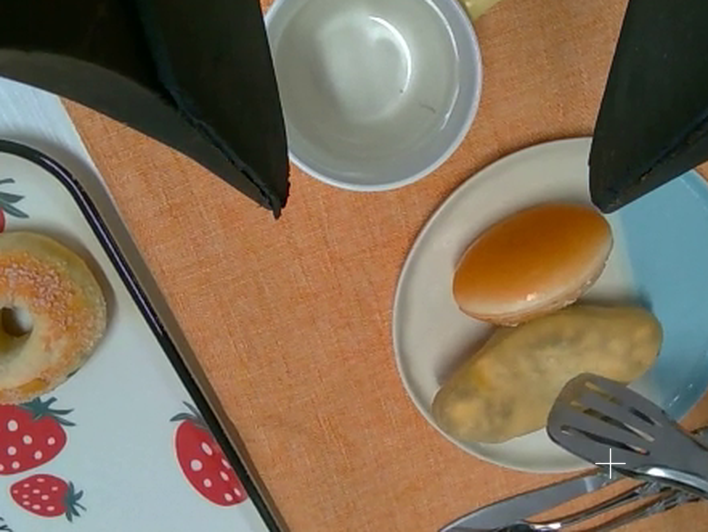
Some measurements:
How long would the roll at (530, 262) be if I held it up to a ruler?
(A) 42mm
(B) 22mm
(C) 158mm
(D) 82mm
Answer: D
